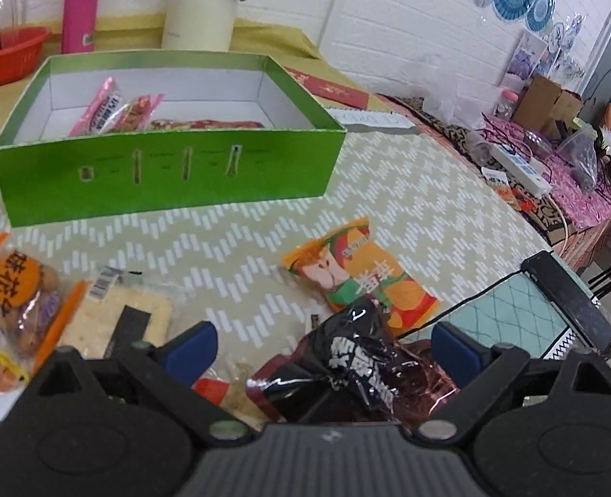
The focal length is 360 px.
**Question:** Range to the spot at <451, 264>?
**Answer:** I'd say 12.1in.

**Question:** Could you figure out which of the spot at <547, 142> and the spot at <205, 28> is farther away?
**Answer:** The spot at <547, 142>.

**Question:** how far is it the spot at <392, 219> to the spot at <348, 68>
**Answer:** Estimated: 26.4in.

